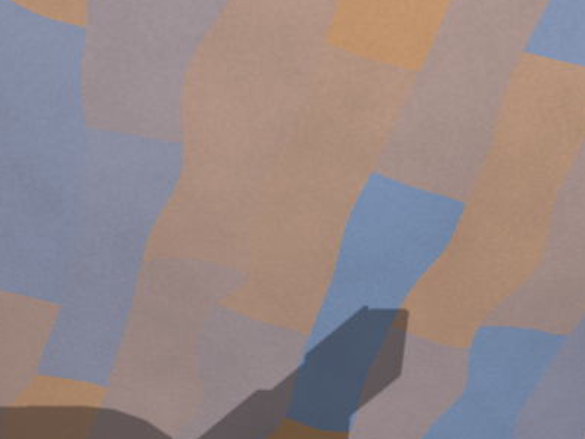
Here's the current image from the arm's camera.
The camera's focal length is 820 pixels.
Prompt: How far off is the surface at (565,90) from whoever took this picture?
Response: 14.3 centimetres.

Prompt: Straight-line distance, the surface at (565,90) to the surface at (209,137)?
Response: roughly 6.2 centimetres

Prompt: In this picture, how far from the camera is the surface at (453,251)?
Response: It's about 16.0 centimetres away.

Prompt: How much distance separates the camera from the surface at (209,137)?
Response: Estimated at 14.5 centimetres.

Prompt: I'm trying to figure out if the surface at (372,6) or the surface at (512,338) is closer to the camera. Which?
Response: It's the surface at (372,6).

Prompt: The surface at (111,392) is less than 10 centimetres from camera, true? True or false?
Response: false

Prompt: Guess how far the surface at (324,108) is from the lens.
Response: I'd estimate 14.3 centimetres.

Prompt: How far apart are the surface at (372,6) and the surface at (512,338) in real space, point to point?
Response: Somewhere around 7.8 centimetres.

